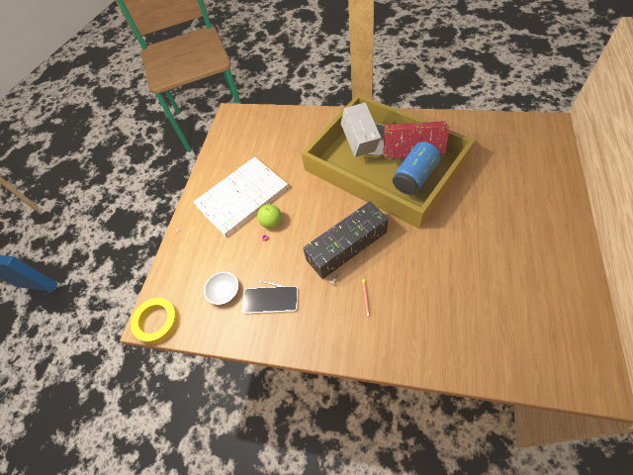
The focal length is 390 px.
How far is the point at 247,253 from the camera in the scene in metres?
1.074

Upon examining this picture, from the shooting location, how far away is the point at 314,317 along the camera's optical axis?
3.145ft

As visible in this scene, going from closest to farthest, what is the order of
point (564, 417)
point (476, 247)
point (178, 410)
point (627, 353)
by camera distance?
point (627, 353)
point (476, 247)
point (564, 417)
point (178, 410)

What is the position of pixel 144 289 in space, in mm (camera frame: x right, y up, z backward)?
(-468, -141, -1052)

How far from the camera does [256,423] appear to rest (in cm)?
153.2

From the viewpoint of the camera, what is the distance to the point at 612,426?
854 millimetres

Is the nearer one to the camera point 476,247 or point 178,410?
point 476,247

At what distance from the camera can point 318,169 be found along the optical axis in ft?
3.774

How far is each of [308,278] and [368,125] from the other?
46.4 centimetres

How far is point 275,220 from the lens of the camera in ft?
3.500

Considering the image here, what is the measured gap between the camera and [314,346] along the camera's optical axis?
921mm

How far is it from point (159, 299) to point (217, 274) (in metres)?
0.158

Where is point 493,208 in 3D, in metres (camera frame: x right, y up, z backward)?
(0.486, 0.080, -1.062)

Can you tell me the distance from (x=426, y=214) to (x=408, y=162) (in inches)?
5.73

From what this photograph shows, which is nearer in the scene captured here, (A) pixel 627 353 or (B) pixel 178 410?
(A) pixel 627 353

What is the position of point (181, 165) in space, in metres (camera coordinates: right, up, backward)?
(-0.807, 0.428, -2.307)

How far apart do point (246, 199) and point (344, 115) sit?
14.83 inches

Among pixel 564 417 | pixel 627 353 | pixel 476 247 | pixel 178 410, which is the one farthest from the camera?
pixel 178 410

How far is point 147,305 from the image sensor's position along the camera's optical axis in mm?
999

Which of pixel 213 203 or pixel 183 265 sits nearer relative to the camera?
pixel 183 265

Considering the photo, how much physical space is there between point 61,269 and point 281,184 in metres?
1.530

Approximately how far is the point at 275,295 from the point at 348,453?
2.723ft

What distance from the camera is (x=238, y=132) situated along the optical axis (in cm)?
133.0
